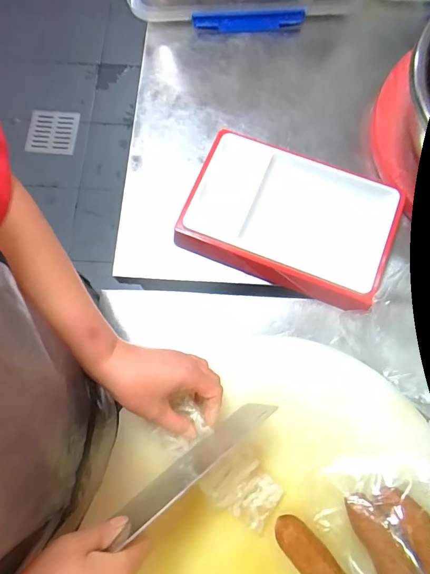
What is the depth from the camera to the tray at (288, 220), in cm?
54.7
